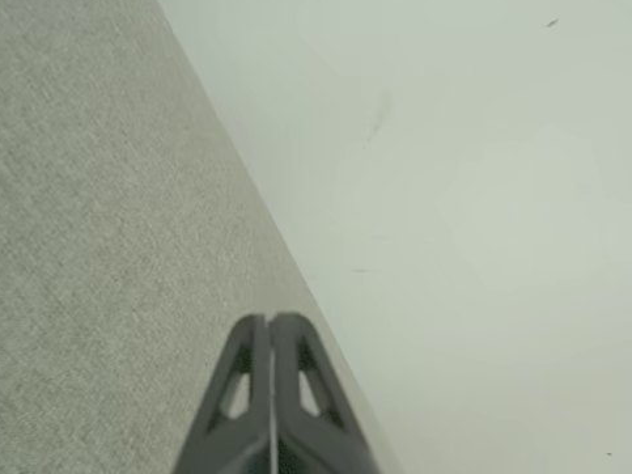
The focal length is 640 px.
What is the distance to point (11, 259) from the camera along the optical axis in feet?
0.582

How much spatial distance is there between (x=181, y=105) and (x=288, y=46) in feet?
0.829

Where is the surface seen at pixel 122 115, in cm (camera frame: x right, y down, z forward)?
(-8.0, -5.0, 26.0)

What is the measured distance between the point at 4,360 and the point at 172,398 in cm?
7.3

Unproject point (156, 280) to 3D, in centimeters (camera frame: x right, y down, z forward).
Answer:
(-6.1, 1.6, 24.3)

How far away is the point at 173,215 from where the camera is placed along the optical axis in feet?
0.890

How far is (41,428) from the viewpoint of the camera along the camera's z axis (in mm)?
171

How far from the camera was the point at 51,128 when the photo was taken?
21.2 cm

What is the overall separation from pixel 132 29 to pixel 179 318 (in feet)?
0.470

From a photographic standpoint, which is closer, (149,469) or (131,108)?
(149,469)

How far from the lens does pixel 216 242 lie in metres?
0.304

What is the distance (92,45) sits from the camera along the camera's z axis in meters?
0.256

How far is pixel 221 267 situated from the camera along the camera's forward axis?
0.298 meters

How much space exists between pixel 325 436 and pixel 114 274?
0.159 meters

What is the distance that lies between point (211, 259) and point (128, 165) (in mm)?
63

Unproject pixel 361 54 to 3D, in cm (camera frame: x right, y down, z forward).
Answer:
(3.6, -15.2, 54.2)

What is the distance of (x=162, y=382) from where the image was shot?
225 millimetres

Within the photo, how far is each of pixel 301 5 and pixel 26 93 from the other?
368 millimetres

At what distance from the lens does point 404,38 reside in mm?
530
